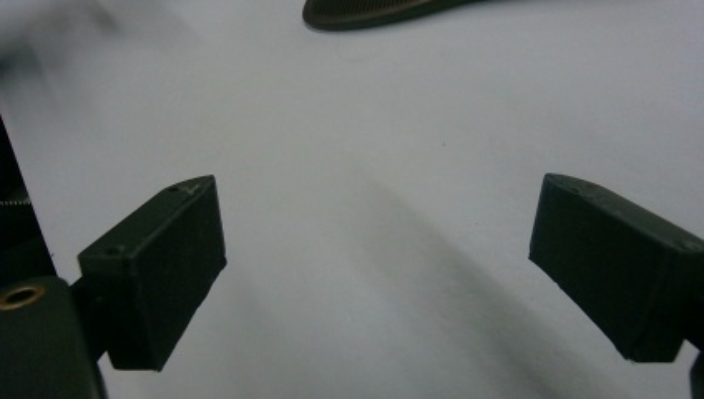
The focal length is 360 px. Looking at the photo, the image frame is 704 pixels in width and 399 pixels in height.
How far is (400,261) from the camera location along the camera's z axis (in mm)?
148

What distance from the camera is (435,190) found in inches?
6.28

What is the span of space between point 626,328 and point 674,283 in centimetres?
1.3

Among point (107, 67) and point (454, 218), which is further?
point (107, 67)

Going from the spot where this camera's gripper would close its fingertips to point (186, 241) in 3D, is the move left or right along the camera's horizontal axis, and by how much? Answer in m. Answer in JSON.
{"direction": "left", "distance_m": 0.045}

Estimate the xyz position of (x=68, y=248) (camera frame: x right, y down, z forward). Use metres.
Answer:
(-0.162, 0.028, 0.206)

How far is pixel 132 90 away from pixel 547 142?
276 millimetres

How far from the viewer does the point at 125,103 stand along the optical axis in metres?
0.259

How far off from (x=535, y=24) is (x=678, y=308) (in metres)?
0.174

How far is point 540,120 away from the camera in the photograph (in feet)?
0.531

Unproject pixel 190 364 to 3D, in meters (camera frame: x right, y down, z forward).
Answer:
(-0.068, 0.070, 0.152)

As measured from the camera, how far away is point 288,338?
146 mm

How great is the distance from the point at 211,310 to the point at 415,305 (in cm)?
9.1

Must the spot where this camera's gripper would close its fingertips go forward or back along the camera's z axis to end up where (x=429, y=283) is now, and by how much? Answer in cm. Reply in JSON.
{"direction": "forward", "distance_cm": 2.9}

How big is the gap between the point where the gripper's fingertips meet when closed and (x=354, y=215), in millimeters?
53

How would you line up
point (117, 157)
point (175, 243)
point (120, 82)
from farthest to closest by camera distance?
point (120, 82), point (117, 157), point (175, 243)

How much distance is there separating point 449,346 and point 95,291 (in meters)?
0.109

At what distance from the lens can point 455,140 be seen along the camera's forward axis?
0.556 feet

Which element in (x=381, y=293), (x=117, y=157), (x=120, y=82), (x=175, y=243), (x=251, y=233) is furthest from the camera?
(x=120, y=82)

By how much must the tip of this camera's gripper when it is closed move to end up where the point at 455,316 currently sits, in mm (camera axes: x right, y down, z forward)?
(30, 37, 20)

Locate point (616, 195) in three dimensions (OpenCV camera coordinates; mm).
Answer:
(59, -1, 80)

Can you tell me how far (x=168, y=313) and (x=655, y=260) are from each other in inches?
3.63

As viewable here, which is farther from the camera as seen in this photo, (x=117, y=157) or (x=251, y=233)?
(x=117, y=157)

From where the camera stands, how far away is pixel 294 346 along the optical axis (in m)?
0.143

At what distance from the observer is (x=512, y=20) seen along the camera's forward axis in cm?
19.6

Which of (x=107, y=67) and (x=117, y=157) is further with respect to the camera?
(x=107, y=67)

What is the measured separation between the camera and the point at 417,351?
0.130 metres
